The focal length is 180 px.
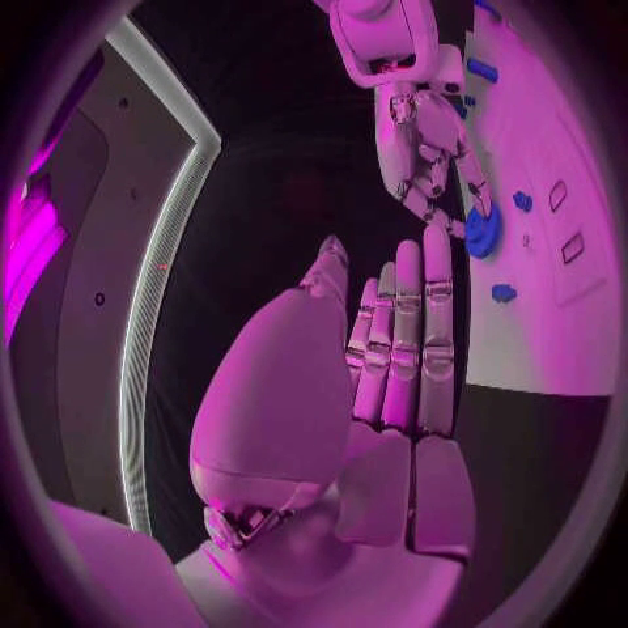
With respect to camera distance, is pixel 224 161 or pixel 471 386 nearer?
pixel 471 386

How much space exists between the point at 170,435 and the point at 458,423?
3.970 ft

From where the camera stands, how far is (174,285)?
965 mm

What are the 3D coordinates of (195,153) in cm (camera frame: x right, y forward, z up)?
(-107.3, 113.5, 113.8)

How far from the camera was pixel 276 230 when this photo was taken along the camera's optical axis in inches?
30.40

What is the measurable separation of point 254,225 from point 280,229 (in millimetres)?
169

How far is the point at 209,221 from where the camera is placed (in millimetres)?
990

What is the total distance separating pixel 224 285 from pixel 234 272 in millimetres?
75

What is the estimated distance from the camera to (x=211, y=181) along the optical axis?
3.805ft

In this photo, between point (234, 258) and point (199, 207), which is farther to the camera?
point (199, 207)

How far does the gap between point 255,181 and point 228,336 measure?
0.75 metres

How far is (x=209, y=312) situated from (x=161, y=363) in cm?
50.2

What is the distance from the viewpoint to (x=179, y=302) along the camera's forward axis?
89.7cm

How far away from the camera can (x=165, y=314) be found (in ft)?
3.06

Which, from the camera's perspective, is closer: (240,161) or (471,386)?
(471,386)

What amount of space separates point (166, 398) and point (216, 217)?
3.035ft

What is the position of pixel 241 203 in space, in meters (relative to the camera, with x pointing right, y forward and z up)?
(-0.436, 0.920, 0.513)

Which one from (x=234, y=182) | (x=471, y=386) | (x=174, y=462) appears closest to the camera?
(x=471, y=386)

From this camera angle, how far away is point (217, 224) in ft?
3.11

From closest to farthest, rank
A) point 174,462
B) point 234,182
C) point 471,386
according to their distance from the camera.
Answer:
point 471,386, point 174,462, point 234,182

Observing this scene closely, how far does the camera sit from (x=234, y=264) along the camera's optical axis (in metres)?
0.81

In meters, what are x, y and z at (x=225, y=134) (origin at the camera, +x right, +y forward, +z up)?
(-0.886, 1.286, 1.406)

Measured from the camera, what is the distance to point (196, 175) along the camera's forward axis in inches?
45.54
